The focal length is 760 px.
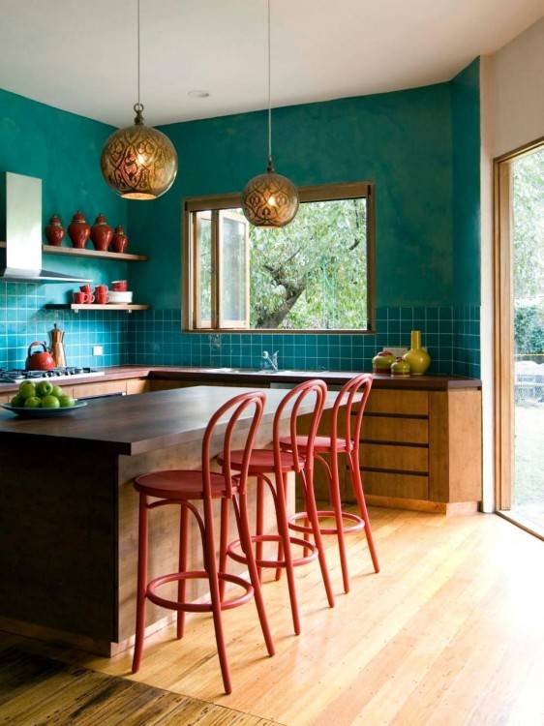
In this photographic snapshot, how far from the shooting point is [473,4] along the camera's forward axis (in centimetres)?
394

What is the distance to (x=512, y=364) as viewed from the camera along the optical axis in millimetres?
4699

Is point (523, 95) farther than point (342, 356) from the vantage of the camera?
No

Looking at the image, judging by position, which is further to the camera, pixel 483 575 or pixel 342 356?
pixel 342 356

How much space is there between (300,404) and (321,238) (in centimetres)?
295

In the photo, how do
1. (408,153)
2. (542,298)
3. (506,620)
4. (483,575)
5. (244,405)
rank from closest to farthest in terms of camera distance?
(244,405) < (506,620) < (483,575) < (542,298) < (408,153)

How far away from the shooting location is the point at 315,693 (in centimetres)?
246

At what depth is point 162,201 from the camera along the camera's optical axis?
6340 millimetres

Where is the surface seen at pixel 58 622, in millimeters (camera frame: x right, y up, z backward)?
(-772, -941, -2750)

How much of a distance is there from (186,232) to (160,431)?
389cm

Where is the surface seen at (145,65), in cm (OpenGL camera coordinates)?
(-80, 189, -483)

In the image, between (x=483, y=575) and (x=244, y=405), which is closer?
(x=244, y=405)

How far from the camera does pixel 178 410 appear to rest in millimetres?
3168

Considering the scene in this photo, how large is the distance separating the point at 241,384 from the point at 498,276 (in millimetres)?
1866

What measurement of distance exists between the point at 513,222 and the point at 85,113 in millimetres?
3349

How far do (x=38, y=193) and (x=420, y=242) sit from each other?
2677 mm

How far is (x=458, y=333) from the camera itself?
17.0 ft

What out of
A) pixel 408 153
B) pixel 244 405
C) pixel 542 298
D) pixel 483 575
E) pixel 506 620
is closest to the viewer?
pixel 244 405

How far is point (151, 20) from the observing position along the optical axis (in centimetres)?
415

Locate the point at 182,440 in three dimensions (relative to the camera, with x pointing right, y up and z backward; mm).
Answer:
(-305, -266, -2590)

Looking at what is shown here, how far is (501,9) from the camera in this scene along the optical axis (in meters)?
4.00

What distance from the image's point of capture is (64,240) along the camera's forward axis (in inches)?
230

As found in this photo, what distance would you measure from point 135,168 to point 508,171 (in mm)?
2717
